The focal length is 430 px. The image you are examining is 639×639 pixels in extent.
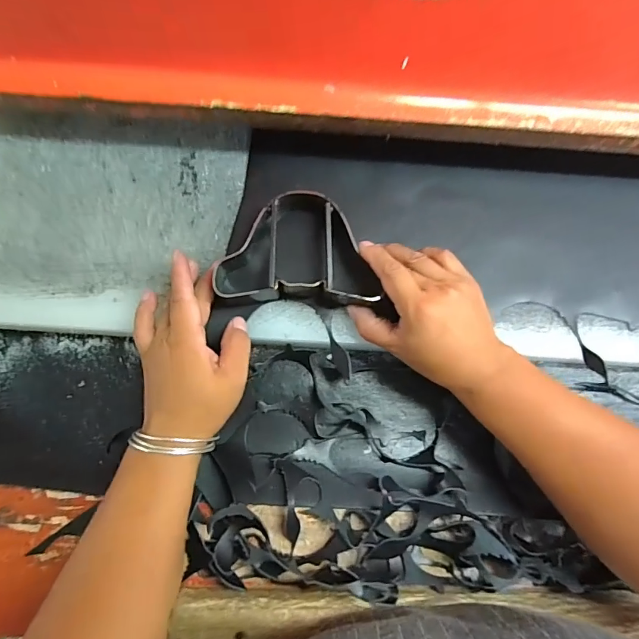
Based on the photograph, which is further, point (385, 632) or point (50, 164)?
point (50, 164)

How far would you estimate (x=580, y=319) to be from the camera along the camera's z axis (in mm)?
386

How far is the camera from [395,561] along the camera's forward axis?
0.35 m

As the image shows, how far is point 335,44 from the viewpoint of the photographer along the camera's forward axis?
33.3 centimetres

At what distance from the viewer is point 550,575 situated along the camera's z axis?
1.073 ft

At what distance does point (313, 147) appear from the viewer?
427mm

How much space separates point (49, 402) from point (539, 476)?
0.41 metres

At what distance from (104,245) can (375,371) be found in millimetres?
270

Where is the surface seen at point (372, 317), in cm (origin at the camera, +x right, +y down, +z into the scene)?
(4.5, -0.2, 36.0)

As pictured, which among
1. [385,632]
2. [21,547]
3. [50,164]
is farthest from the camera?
[50,164]

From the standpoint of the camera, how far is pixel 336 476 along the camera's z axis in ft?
1.24

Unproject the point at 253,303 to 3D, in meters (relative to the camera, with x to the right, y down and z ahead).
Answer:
(-0.057, -0.014, 0.378)

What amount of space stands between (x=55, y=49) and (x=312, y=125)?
20.2 cm

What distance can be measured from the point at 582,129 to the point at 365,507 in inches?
14.32

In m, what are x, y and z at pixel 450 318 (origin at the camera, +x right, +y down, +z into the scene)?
(0.099, -0.001, 0.321)

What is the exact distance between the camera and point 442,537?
1.178 feet

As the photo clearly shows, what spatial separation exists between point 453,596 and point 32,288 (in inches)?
17.06

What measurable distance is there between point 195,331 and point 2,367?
0.668ft

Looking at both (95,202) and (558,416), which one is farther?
(95,202)

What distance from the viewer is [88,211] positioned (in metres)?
0.39

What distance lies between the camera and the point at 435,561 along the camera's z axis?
0.35 metres

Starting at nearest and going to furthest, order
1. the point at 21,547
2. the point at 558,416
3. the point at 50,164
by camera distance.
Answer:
the point at 558,416, the point at 21,547, the point at 50,164

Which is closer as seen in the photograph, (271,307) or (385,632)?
(385,632)
